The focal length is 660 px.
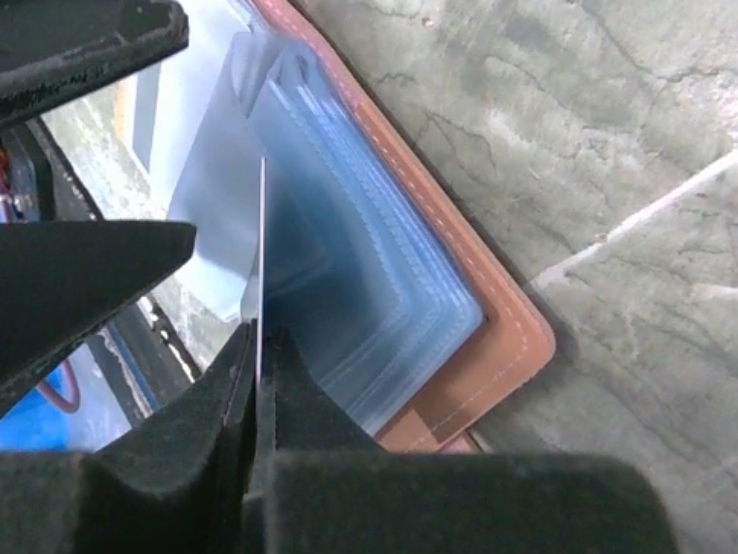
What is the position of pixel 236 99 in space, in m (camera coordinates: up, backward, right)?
(0.043, -0.158, -0.033)

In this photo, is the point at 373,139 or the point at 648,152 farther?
the point at 373,139

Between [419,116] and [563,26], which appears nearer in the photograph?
[563,26]

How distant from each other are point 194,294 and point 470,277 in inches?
5.13

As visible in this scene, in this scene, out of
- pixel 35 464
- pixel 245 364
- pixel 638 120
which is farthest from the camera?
pixel 245 364

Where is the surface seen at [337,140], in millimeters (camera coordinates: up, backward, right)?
(28, -135, -7)

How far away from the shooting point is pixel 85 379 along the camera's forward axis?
0.440 meters

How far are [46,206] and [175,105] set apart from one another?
217 mm

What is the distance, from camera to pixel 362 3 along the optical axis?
12.6 cm

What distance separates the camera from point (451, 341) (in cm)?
12.6

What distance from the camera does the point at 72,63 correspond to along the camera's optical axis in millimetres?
111

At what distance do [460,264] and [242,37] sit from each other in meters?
0.076

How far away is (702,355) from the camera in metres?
0.098

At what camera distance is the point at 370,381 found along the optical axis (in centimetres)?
14.5

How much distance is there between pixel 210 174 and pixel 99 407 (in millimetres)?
313

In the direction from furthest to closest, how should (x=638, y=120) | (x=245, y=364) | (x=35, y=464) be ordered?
(x=245, y=364), (x=638, y=120), (x=35, y=464)

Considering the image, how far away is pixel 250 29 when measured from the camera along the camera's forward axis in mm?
148

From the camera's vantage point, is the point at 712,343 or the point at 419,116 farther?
the point at 419,116

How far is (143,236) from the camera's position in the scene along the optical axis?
0.595ft

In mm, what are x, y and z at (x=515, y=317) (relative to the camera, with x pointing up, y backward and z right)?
(-7, -117, 25)

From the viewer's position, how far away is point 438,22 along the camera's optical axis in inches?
4.46

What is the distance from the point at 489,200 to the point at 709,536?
0.062 meters

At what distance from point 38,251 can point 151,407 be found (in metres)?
0.167
